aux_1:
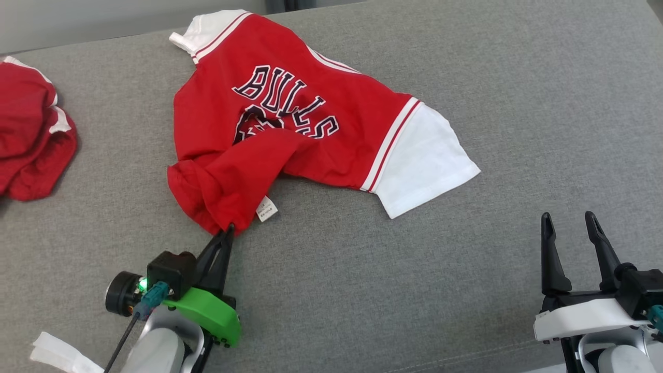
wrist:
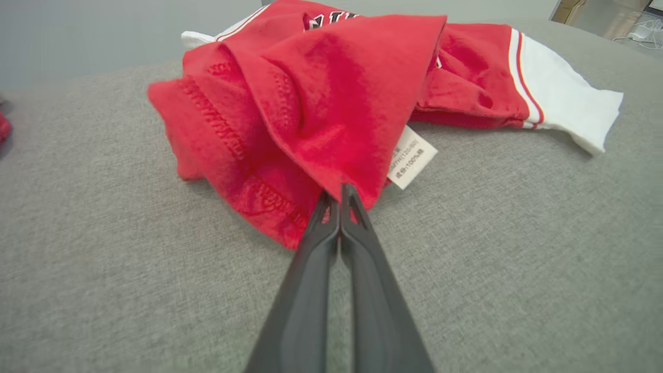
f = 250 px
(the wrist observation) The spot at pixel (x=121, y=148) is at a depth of 16.1 cm.
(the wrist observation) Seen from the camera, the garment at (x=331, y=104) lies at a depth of 11.3 cm.
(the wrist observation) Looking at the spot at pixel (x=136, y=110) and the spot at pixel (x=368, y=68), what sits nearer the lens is the spot at pixel (x=368, y=68).
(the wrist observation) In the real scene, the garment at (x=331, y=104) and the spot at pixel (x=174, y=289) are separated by 10.6 cm, point to point.
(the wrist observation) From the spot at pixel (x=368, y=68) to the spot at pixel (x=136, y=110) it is 18.7 cm.
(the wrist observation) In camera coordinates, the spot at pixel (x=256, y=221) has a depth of 10.8 cm.
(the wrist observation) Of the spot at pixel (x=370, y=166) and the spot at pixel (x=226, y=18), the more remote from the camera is the spot at pixel (x=226, y=18).
